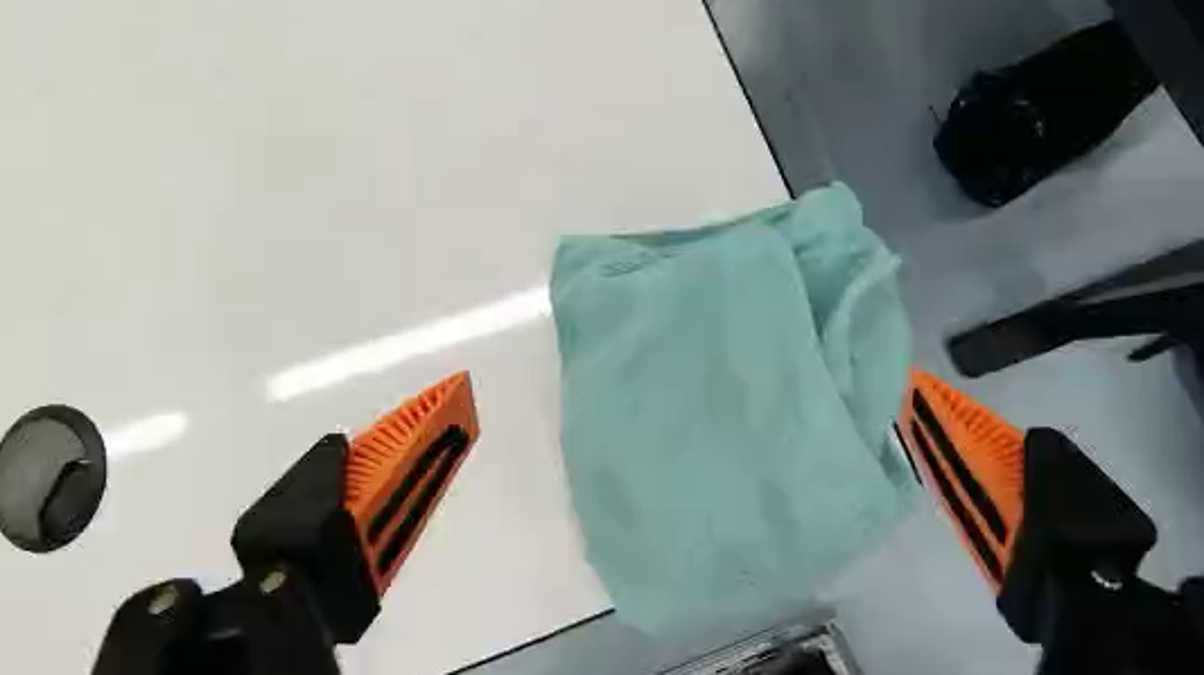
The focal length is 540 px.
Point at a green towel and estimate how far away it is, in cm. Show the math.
Location: (735, 355)
Opposite edges: (706, 228), (776, 603)
Size in pixels = √((776 − 706)² + (603 − 228)²) = 381 px
Actual size ≈ 18.3 cm
Depth = focal length × actual size / size in pixels = 540 × 18.3 / 381 = 25.9 cm
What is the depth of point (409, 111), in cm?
36.3
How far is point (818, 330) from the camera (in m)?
0.266
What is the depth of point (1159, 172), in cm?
112.6
